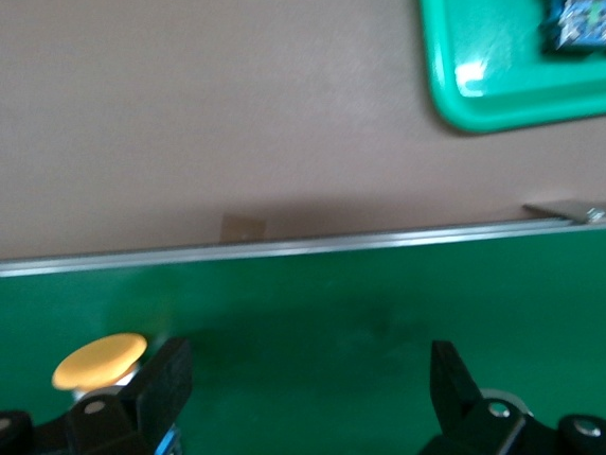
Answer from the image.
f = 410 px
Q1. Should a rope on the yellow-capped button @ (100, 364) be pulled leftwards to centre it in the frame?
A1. no

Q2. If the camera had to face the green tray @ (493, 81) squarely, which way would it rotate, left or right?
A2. right

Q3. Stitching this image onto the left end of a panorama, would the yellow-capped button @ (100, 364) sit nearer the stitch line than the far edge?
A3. no

